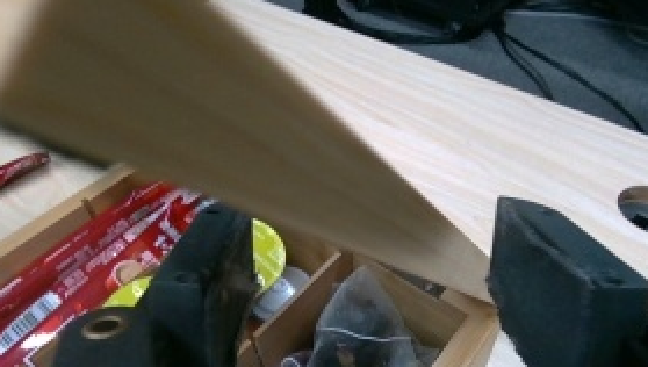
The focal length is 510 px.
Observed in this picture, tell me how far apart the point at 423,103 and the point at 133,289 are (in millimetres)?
319

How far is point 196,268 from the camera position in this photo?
0.073m

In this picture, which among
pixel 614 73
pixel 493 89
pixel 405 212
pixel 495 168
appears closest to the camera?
pixel 405 212

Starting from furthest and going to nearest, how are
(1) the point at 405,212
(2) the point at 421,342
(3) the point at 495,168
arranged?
(3) the point at 495,168 > (2) the point at 421,342 > (1) the point at 405,212

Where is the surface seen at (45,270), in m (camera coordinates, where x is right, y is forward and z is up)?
(-0.145, 0.261, -0.045)

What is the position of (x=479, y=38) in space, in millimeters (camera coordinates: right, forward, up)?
(567, 1843, 527)

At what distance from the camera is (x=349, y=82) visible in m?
0.499

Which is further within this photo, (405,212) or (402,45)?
(402,45)

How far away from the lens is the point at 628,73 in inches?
64.21

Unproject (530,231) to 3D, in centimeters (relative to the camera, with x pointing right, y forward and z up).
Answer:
(3.6, 8.8, -0.8)

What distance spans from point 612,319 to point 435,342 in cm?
18.9

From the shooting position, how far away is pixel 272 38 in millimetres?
576

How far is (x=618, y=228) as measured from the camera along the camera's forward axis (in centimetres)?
34.8

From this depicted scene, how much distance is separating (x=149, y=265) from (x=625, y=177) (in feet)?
1.144

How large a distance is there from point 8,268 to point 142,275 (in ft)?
0.259

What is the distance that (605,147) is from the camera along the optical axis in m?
0.411

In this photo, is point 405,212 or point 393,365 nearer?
point 405,212

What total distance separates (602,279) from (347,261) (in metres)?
0.179

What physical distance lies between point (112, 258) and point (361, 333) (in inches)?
5.10

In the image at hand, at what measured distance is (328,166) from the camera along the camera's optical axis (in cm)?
7.1

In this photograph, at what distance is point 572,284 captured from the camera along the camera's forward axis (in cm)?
7.4

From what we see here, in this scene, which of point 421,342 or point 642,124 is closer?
point 421,342

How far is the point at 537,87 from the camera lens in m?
1.600
